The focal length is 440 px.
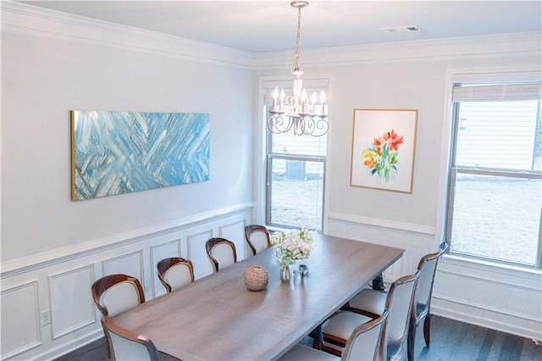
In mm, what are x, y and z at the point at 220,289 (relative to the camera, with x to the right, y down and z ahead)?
(-354, 765, 3102)

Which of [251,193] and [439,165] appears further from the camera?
[251,193]

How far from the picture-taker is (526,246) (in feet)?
13.7

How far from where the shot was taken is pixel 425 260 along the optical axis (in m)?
3.44

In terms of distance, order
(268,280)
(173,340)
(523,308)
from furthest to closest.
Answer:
(523,308)
(268,280)
(173,340)

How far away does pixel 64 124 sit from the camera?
11.5 feet

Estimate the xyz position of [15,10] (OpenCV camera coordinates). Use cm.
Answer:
(-179, -119, 310)

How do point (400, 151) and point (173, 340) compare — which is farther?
point (400, 151)

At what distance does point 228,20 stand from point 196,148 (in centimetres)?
161

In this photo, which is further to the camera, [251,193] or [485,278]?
[251,193]

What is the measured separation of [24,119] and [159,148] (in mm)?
1290

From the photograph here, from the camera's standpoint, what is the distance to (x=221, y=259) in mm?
3871

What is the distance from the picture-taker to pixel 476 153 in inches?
171

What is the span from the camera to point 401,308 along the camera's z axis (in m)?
3.12

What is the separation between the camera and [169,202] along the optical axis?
4.52m

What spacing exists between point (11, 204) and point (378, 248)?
3.03 meters

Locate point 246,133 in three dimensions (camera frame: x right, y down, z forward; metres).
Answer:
(-0.30, -0.59, 5.51)

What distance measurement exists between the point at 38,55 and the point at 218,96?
2.04 m

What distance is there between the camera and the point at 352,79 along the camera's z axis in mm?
4820

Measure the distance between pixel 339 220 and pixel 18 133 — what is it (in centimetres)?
332

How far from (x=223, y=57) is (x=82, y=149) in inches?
79.0

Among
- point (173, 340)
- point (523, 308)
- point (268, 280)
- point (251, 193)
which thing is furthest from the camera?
point (251, 193)

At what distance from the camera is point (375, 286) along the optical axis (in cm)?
402
